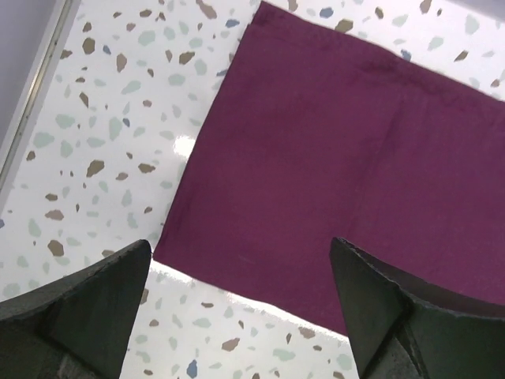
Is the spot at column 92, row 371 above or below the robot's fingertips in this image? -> below
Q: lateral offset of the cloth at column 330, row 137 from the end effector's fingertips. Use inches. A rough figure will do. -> right: 4
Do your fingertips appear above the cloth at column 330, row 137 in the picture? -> no
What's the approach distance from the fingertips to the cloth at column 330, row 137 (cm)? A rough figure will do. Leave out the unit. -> 20
